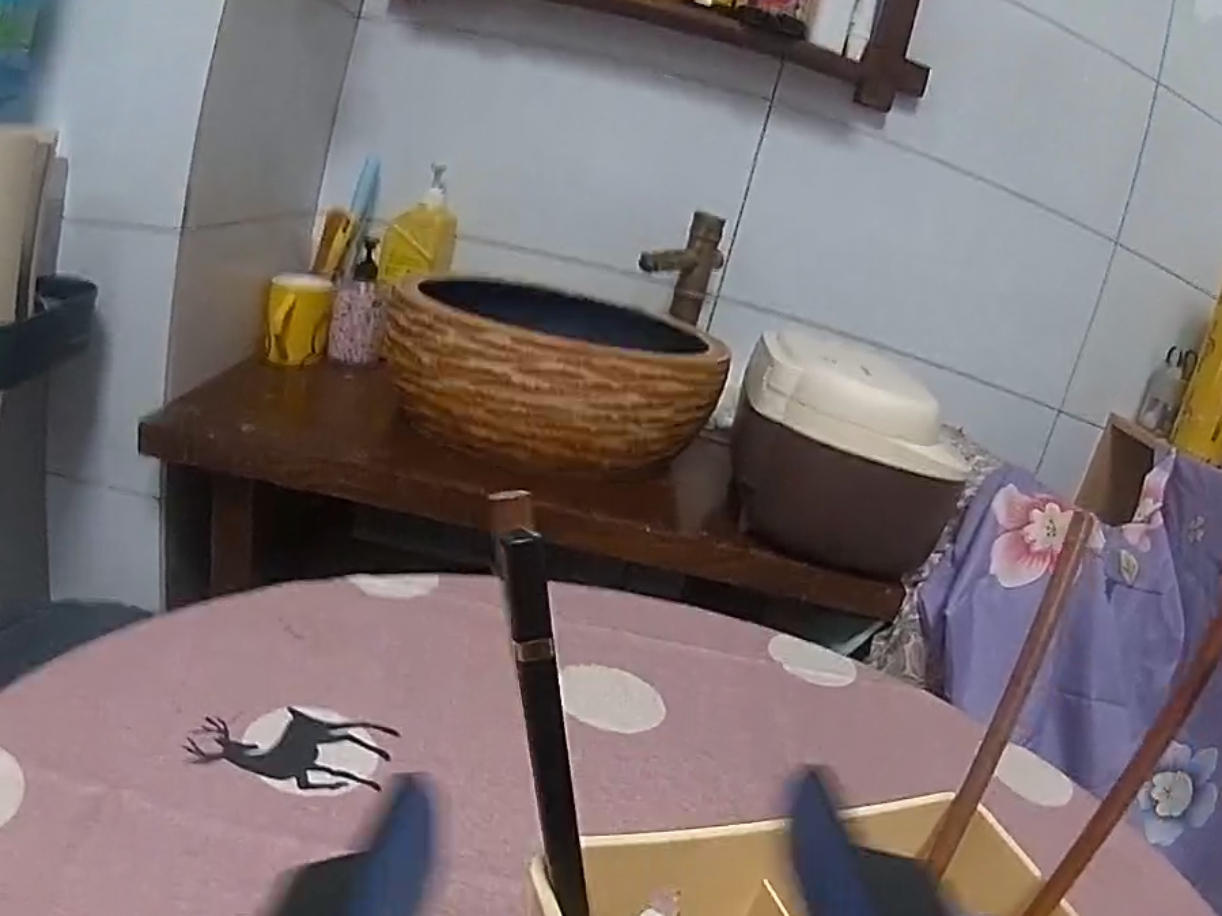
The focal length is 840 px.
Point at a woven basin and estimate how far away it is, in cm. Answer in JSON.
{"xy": [553, 370], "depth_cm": 75.1}
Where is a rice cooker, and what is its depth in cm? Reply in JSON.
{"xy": [847, 450], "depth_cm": 72.0}
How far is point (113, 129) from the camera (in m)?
0.655
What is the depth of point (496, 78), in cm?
99.9
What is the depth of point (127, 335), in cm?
75.4
